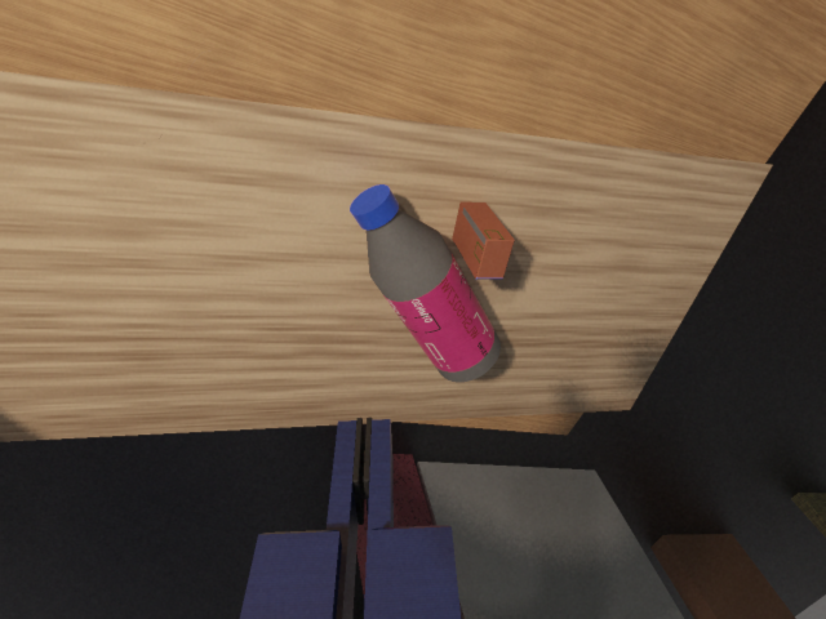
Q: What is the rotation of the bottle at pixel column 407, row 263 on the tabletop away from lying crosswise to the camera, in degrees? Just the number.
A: 63
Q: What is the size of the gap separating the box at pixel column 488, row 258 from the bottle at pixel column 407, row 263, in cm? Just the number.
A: 0.6
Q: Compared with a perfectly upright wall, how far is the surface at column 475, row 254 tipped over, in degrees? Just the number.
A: 1
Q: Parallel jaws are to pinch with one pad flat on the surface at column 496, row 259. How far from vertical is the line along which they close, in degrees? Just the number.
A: 0
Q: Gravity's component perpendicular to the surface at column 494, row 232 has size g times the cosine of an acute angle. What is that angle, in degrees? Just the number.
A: 90
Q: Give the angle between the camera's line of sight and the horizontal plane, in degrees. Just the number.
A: 51
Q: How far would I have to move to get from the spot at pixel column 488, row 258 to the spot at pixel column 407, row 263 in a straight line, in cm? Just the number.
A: 5.6
